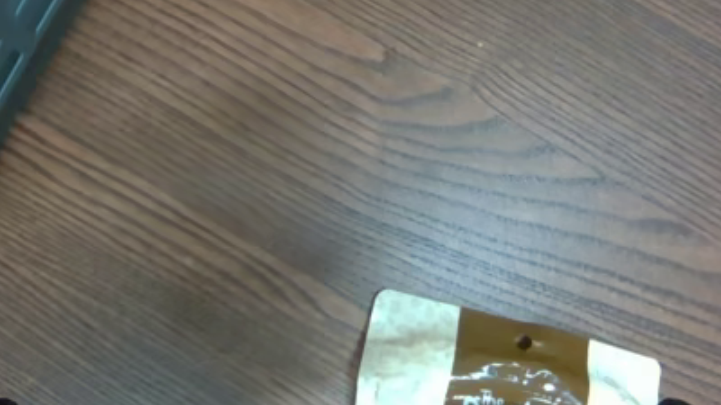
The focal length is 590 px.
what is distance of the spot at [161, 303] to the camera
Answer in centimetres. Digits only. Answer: 29
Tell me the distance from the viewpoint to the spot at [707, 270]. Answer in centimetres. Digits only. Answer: 32
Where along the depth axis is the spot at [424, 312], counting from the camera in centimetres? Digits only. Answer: 30
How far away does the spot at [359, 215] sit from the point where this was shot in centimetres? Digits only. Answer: 30
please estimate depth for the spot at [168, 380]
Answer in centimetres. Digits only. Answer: 29
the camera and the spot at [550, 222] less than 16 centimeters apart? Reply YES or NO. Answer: NO.
